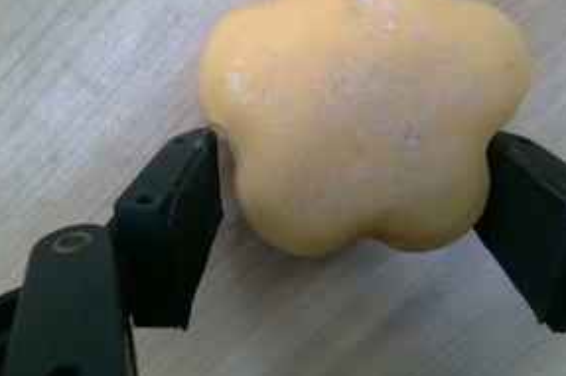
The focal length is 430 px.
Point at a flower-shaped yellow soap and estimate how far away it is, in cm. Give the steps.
Position in the image: (361, 85)
Edge pixels: (233, 10), (483, 202)
Span in the image = sqrt((483 - 233)^2 + (202 - 10)^2) = 315 px
Real span: about 5.9 cm
Depth = focal length * real span / span in the image = 430 * 5.9 / 315 = 8.1 cm
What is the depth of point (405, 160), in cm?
7.7
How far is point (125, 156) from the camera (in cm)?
11.1
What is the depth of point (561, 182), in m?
0.069
